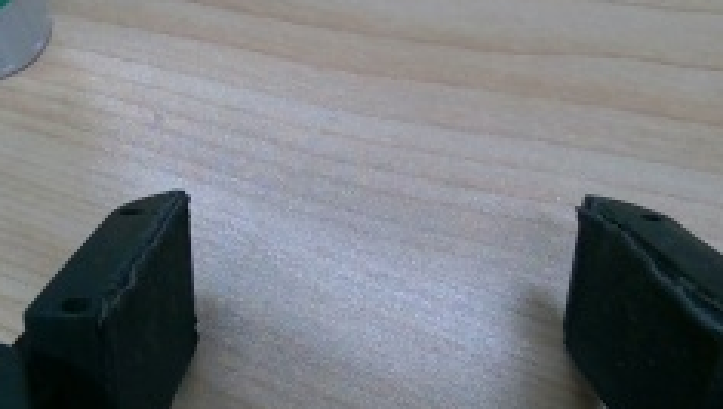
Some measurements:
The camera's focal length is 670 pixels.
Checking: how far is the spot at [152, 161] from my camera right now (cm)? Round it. approx. 12cm
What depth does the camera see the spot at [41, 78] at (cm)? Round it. approx. 13cm
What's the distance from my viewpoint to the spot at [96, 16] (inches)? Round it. approx. 5in
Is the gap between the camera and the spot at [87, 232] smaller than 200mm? yep
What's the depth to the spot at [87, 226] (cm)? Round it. approx. 11cm
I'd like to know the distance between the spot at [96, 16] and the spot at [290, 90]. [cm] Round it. approx. 5cm
